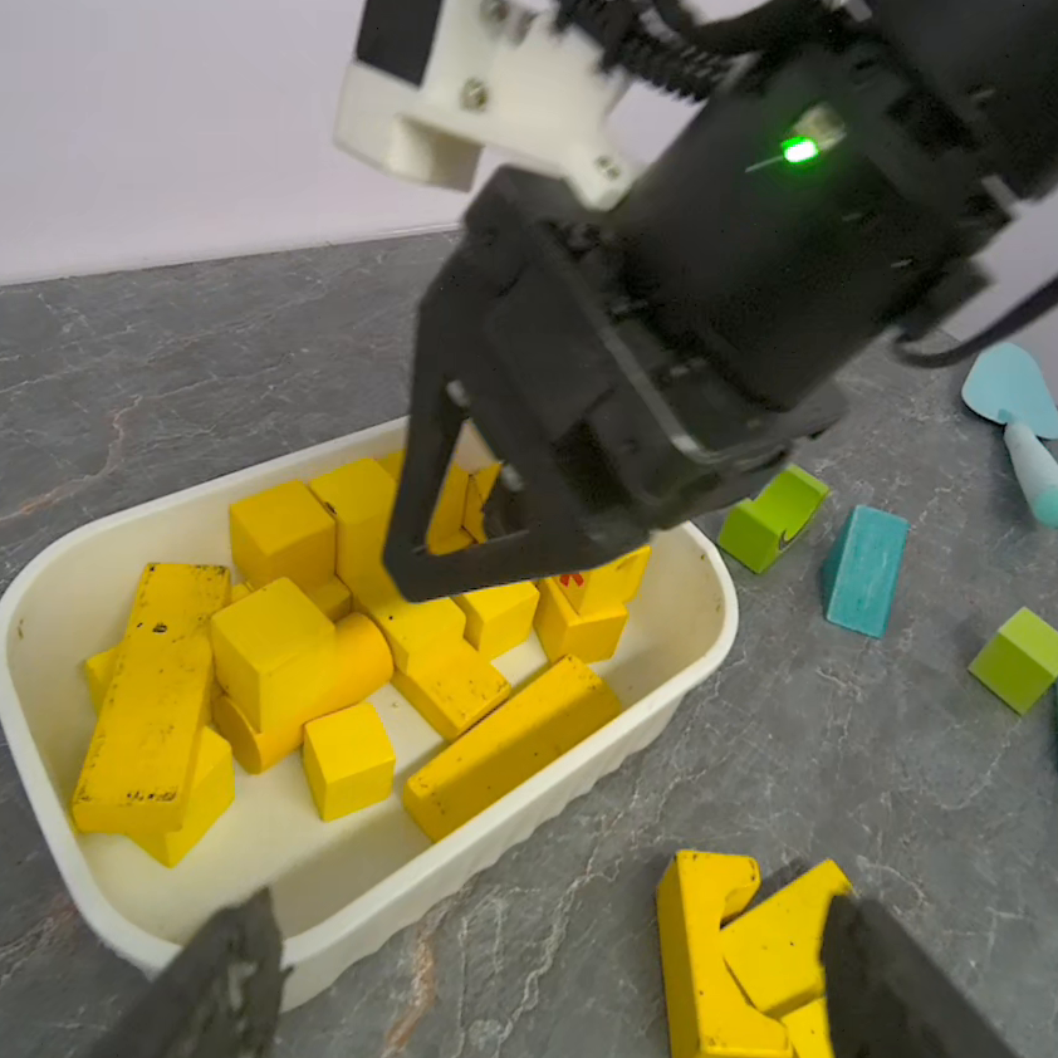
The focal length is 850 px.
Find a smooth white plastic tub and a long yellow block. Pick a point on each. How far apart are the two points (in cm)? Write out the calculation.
Smooth white plastic tub: at (79, 581), depth ≈ 29.4 cm
Long yellow block: at (564, 706), depth ≈ 33.4 cm
Offset across the image ≈ 17.8 cm
Depth offset = 33.4 - 29.4 = 4.0 cm
Total distance = √(offset across the image² + depth offset²) = √(17.8² + 4.0²) = 18.2 cm
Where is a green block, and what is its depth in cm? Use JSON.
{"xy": [1025, 659], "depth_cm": 39.3}
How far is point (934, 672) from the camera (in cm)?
41.3
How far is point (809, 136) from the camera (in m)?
0.135
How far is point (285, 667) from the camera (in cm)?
27.6
